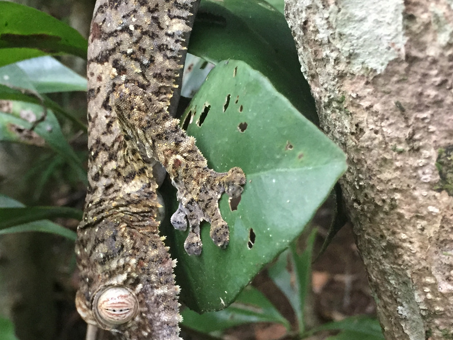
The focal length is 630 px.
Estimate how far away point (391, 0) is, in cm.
13.2
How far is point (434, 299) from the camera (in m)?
0.15
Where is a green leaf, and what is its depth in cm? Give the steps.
Pixel: (270, 182)
Opposite edges: (229, 303), (270, 81)
Apparent size = sqrt((270 - 229)^2 + (303 - 81)^2) = 226 px
Actual size: about 5.2 cm
Distance = focal length * actual size / apparent size = 630 * 5.2 / 226 = 14.5 cm
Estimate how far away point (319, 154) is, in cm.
13.1
